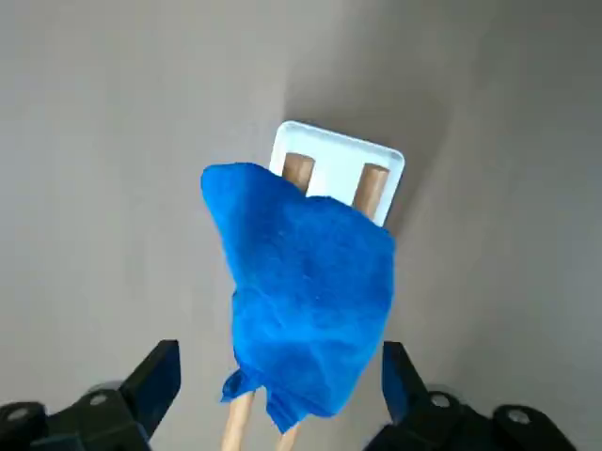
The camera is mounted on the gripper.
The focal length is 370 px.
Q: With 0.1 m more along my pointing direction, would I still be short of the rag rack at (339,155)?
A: Yes
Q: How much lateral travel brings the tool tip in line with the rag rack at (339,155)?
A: Right 36 mm
